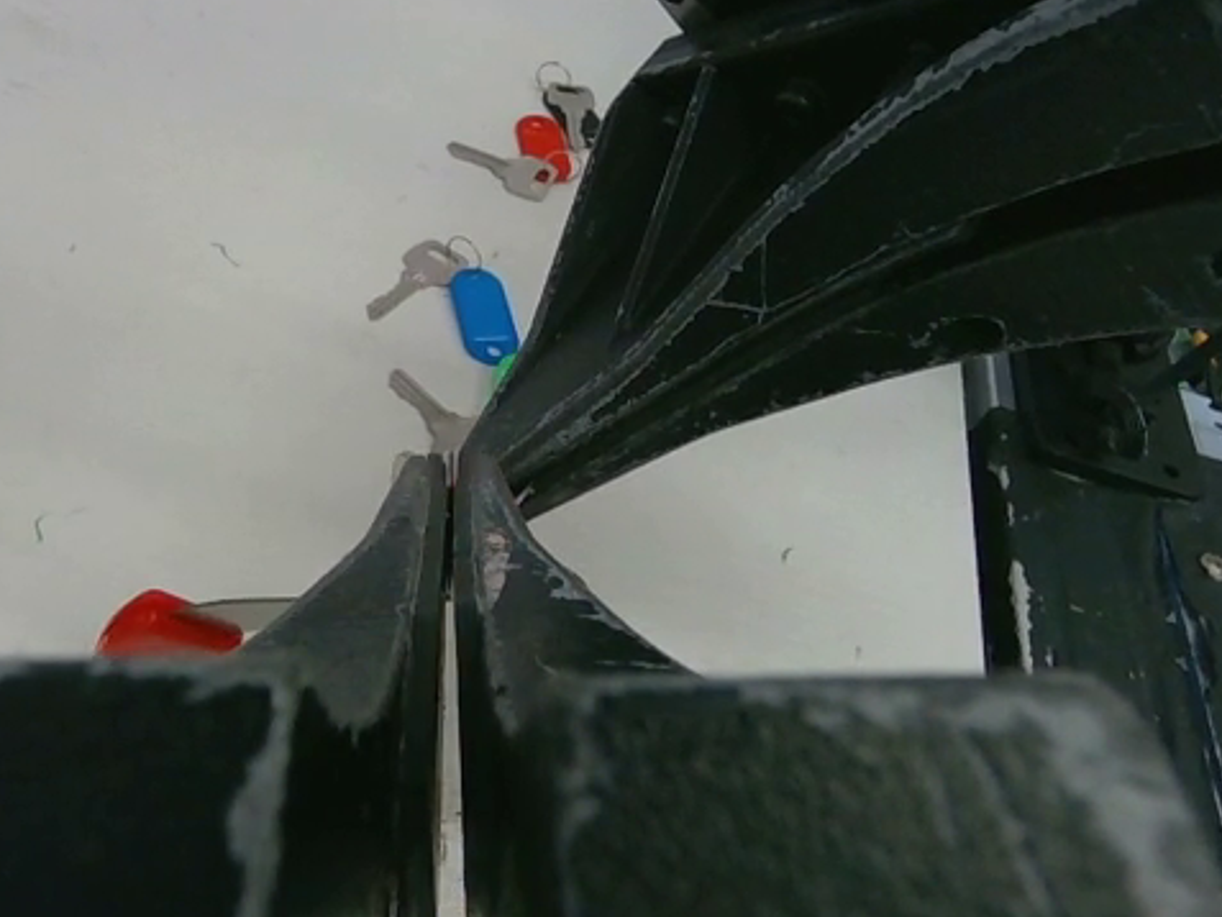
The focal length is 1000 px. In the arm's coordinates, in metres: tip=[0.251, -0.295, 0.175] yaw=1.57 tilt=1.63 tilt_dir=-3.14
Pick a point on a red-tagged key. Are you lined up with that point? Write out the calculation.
Red-tagged key: pixel (539, 137)
Where the gripper would land if it went straight down: (383, 829)
Gap right in the image: about 0.060 m
Gap up in the image: about 0.310 m
Image right, in the arm's axes = (cos(yaw), sin(yaw)) = (cos(1.57), sin(1.57)) = (0.001, 1.000)
Image up, in the arm's axes = (-sin(yaw), cos(yaw)) = (-1.000, 0.001)
Move = gap right * image right + gap up * image up = 0.060 * (0.001, 1.000) + 0.310 * (-1.000, 0.001) = (-0.310, 0.060) m
Target = tip + move = (0.251, -0.295) + (-0.310, 0.060) = (-0.059, -0.235) m
Distance to move = sqrt((-0.310)^2 + 0.060^2) = 0.316 m
Lined up (within 0.02 m)? 0.316 >= 0.02, so no
